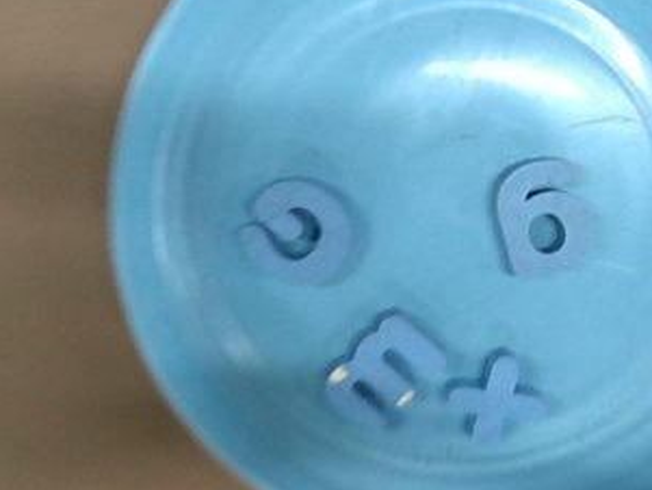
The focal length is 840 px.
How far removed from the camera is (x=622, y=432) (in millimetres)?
246

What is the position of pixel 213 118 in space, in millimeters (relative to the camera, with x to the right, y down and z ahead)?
(-32, -36, 238)

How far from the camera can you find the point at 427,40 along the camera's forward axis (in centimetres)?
23.6

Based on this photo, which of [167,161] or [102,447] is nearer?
[167,161]

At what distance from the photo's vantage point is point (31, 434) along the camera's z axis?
279 mm

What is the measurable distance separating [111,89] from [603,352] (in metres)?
0.166

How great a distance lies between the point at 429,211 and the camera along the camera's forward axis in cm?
24.6

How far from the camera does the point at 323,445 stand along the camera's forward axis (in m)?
0.257

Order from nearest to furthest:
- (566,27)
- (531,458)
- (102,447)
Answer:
(566,27)
(531,458)
(102,447)

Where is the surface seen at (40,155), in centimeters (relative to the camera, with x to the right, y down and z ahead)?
(-8.8, -2.8, 25.9)

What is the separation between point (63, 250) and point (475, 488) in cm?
14.8

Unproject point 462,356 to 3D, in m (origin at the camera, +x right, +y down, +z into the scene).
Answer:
(0.041, 0.034, 0.254)

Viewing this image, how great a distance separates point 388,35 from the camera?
0.236 m

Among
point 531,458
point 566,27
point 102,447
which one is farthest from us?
point 102,447

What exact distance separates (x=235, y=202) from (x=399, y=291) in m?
0.056

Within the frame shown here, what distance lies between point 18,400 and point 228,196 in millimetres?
104

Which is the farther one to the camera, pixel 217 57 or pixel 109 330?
pixel 109 330

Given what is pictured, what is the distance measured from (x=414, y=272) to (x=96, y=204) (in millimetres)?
100

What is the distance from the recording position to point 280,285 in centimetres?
25.4

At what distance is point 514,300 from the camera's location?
249 mm

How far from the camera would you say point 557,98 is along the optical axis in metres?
0.236

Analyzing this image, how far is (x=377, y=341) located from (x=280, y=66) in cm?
8.5
